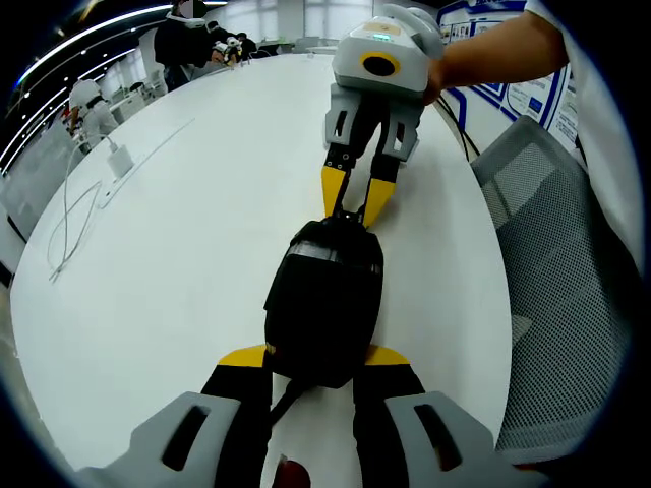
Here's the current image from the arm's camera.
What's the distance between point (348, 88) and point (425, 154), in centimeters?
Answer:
Approx. 19.7 centimetres
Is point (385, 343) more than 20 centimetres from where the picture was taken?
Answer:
No
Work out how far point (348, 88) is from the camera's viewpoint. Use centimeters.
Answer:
Approx. 15.5 centimetres
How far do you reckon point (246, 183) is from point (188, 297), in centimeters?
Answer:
Approx. 14.3 centimetres
